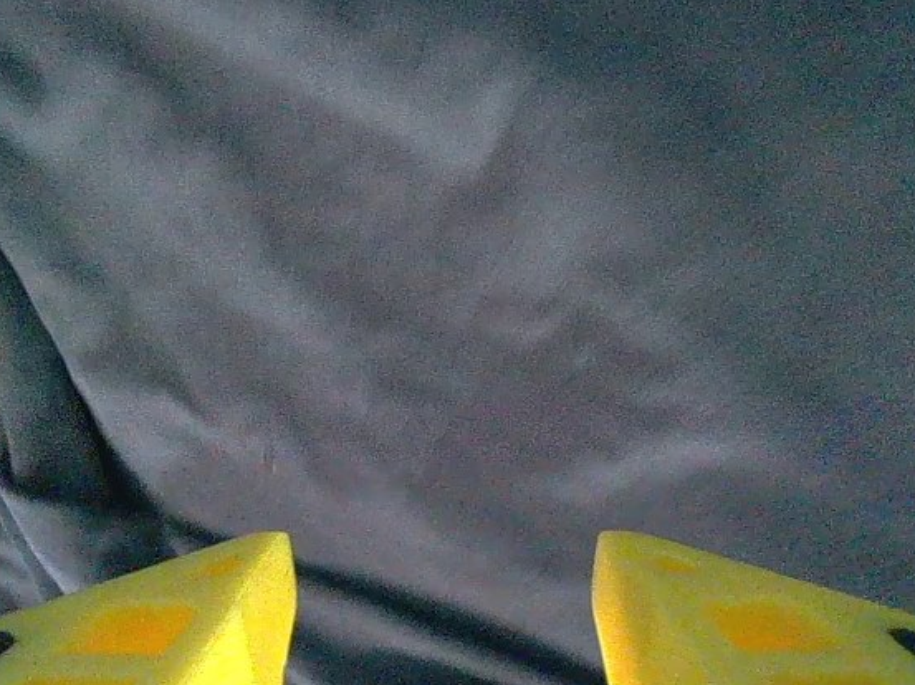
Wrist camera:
> From the jaws, how far left or right is the fabric at pixel x=442, y=250? Use a full sentence.
The TCP must translate sideways to align with the fabric at pixel x=442, y=250, by 0.1 cm to the right.
> How much farther forward along the gripper's axis is the fabric at pixel x=442, y=250 than the fingertips? Use a full sentence.
In the pointing direction, the distance still to close between the jaws and the fabric at pixel x=442, y=250 is 12.5 cm.
